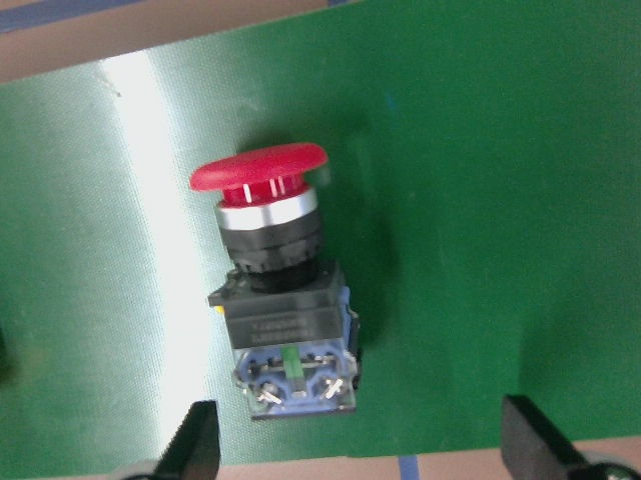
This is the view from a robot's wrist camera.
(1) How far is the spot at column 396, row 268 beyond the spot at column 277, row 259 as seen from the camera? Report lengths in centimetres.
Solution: 2.7
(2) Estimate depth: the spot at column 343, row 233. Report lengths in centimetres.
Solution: 15.1
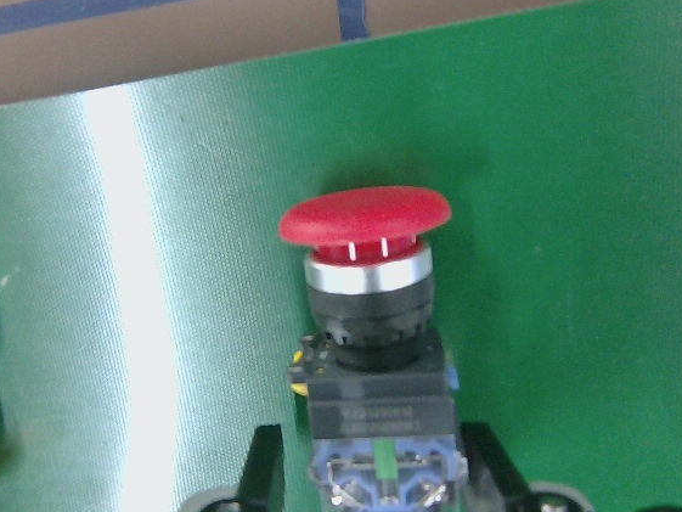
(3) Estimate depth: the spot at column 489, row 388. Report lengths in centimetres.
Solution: 15.3
